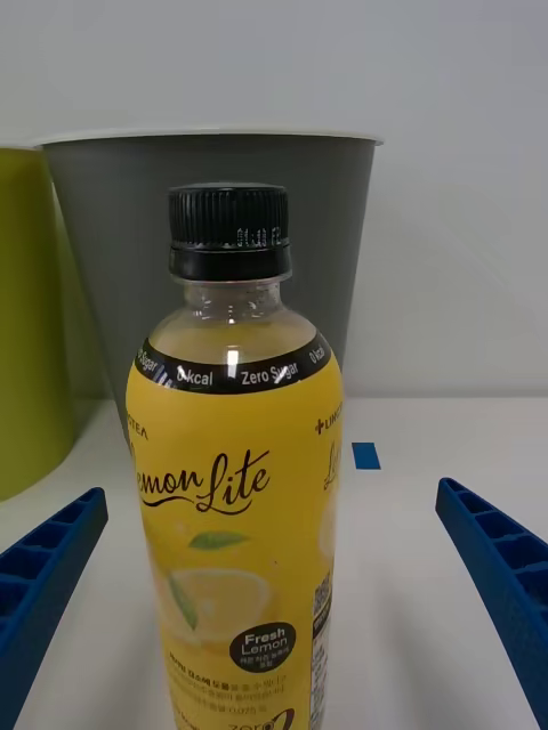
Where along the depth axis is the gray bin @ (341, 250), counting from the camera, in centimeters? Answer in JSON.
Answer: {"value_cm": 25.4}
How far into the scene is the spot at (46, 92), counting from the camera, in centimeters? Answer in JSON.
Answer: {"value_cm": 34.7}
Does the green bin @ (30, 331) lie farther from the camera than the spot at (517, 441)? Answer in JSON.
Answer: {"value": false}
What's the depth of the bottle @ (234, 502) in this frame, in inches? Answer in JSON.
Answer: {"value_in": 4.3}
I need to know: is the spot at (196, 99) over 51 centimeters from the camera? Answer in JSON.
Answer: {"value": false}
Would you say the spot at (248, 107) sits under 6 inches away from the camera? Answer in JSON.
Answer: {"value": false}
